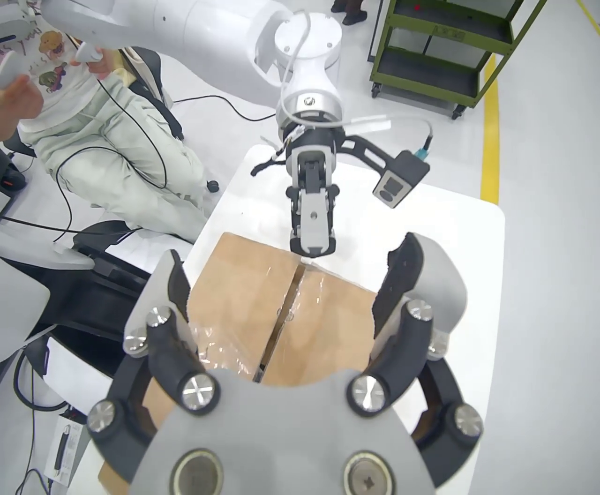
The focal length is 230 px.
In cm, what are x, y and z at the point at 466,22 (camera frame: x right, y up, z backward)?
(93.0, 114.1, -100.8)

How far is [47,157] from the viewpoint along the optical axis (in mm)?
605

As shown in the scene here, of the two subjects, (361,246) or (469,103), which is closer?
(361,246)

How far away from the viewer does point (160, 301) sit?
8.8 cm

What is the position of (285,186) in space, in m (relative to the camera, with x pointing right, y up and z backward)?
(-0.013, 0.124, -0.516)

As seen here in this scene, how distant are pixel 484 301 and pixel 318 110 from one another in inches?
17.32

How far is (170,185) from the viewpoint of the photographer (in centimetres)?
76.0

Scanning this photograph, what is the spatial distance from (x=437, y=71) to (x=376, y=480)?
1878 mm

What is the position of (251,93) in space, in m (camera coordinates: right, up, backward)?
(-0.049, 0.185, -0.274)

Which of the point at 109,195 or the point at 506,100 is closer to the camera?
the point at 109,195

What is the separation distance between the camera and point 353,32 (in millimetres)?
1802

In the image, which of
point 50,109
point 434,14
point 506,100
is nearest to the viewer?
point 50,109

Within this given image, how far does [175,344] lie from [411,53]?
1928mm

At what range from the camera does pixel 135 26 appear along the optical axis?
0.248m

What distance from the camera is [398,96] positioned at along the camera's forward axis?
1.431 m

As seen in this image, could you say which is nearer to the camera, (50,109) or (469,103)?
(50,109)

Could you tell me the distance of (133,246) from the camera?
74.7cm

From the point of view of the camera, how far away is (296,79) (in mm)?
234

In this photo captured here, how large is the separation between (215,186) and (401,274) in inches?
47.53

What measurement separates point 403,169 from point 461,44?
1684 mm

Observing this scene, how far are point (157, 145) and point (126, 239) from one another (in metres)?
0.337

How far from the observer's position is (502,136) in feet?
4.135

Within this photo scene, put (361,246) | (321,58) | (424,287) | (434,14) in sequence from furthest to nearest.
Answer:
(434,14) → (361,246) → (321,58) → (424,287)
